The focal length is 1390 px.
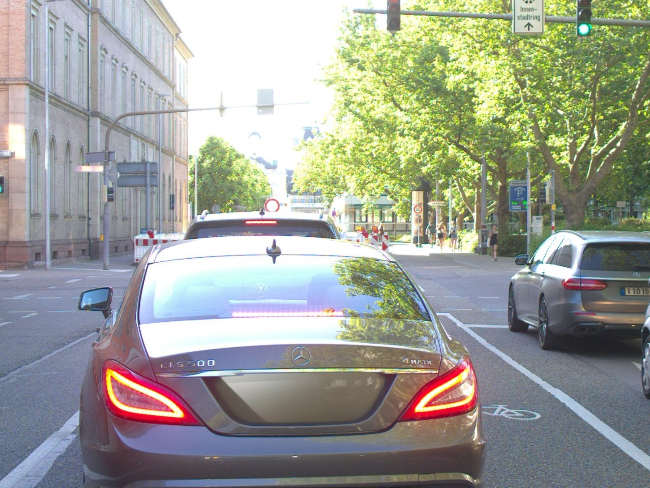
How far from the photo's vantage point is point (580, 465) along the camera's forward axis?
8.91 meters

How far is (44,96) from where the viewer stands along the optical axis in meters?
45.4

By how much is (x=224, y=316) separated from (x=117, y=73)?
53830mm

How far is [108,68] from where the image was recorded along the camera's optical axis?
186ft

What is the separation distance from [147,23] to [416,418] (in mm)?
65283

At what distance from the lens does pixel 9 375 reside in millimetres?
14274

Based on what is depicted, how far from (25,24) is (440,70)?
86.6 ft

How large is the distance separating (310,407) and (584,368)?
970 centimetres

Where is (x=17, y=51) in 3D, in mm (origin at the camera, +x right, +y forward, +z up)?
(-9783, 44326, 6081)

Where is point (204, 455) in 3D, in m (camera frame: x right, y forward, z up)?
(-0.49, 5.66, -0.85)

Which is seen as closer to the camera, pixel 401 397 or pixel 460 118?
pixel 401 397

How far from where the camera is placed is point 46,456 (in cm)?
932

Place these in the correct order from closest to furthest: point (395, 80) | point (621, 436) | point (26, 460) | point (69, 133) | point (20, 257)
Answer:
point (26, 460)
point (621, 436)
point (20, 257)
point (69, 133)
point (395, 80)

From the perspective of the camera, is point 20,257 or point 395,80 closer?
point 20,257

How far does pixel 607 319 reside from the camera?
1599 centimetres

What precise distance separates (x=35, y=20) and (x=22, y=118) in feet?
10.3

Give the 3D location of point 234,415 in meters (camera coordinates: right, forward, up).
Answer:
(-0.37, 5.64, -0.69)

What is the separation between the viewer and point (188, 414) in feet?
18.7

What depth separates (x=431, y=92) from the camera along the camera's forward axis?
6672cm

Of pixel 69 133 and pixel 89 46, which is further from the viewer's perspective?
pixel 89 46

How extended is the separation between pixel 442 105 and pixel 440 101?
4685 millimetres

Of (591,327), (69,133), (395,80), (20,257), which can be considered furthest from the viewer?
(395,80)

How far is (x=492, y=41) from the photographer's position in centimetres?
4905
